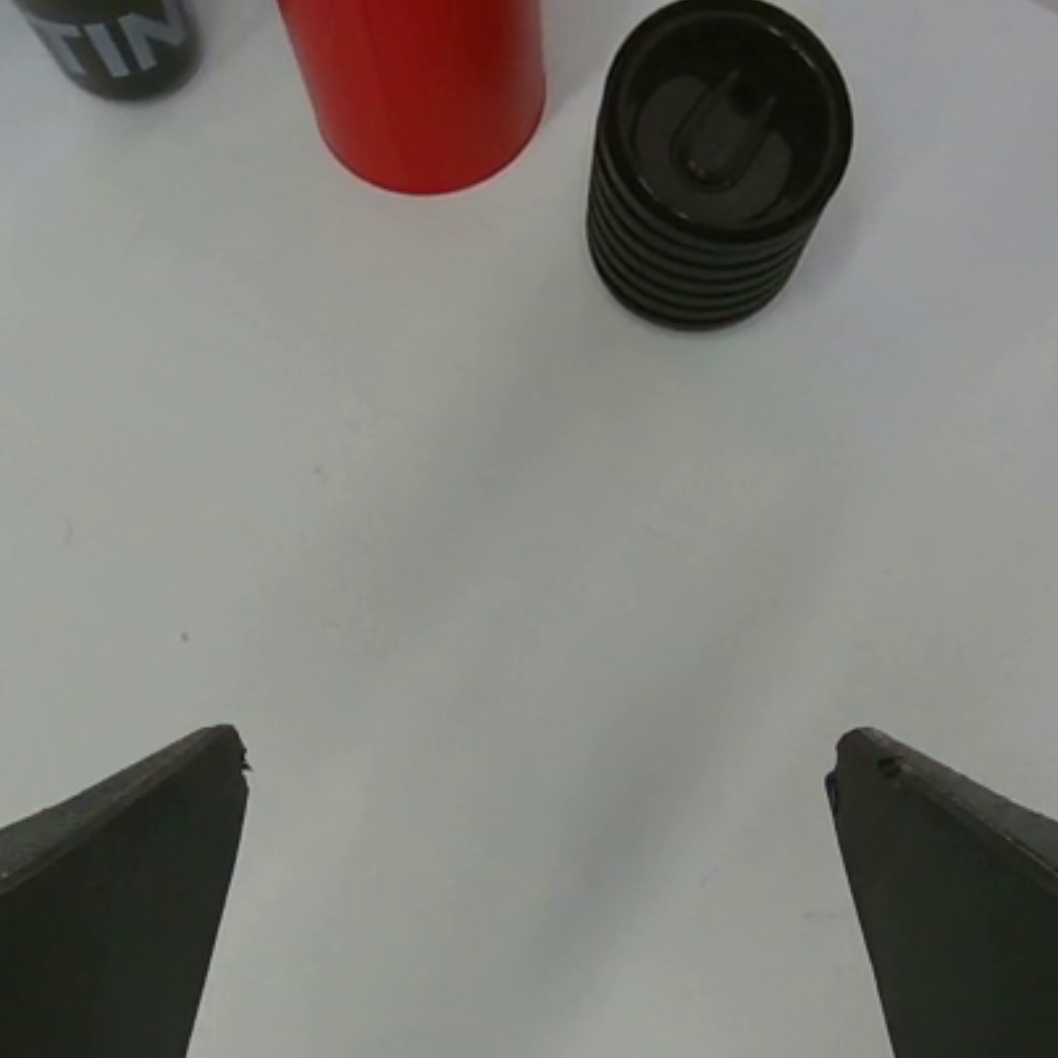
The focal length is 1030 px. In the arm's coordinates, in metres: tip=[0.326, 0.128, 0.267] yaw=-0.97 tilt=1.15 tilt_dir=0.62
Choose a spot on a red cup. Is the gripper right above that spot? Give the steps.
Red cup: at (429, 87)
Spot straight below the gripper: (562, 851)
Gap right in the picture ≈ -0.048 m
Gap up in the picture ≈ 0.282 m
Picture right, in the arm's axes = (cos(yaw), sin(yaw)) = (cos(-0.97), sin(-0.97)) = (0.565, -0.825)
Picture up, in the arm's axes = (-sin(yaw), cos(yaw)) = (0.825, 0.565)
Move = gap right × picture right + gap up × picture up = -0.048 × (0.565, -0.825) + 0.282 × (0.825, 0.565) = (0.206, 0.199) m
Target = tip + move = (0.326, 0.128) + (0.206, 0.199) = (0.532, 0.327) m
Length of the move = √(0.206² + 0.199²) = 0.286 m
Lined up (within 0.02 m)? 0.286 ≥ 0.02, so no
